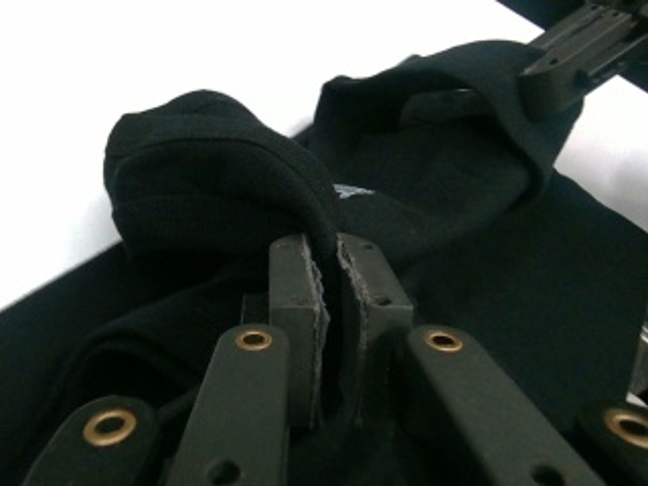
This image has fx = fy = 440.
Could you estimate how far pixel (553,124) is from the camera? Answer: ~0.188 m.
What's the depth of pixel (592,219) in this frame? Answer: ~0.305 m.
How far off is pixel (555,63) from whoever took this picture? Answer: ~0.176 m.
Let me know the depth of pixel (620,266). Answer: ~0.288 m.
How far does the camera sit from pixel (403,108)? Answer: ~0.197 m.
